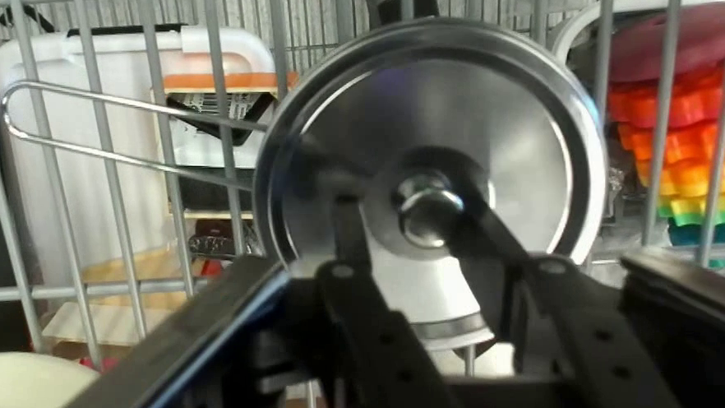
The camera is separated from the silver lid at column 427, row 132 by 18.0 centimetres.
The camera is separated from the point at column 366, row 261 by 13.3 centimetres.
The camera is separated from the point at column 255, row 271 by 11.9 centimetres.
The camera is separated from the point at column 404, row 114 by 17.8 centimetres.
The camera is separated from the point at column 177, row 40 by 59.0 centimetres.
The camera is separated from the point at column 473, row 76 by 17.5 centimetres.
